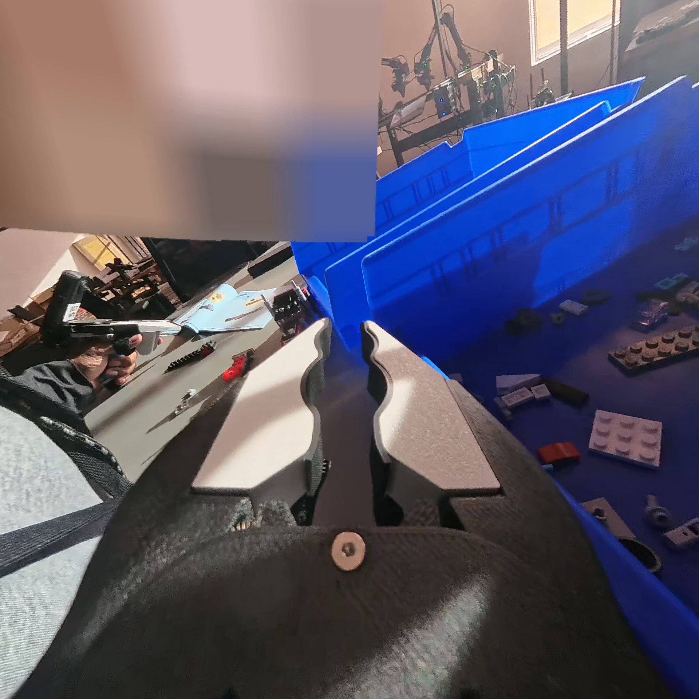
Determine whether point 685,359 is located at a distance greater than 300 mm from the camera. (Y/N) N
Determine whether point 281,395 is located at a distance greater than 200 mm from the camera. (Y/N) N
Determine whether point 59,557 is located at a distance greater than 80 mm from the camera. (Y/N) Y
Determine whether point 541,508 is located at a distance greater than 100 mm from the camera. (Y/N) N
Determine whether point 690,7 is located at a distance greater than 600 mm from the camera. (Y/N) Y
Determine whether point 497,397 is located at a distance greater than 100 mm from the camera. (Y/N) Y
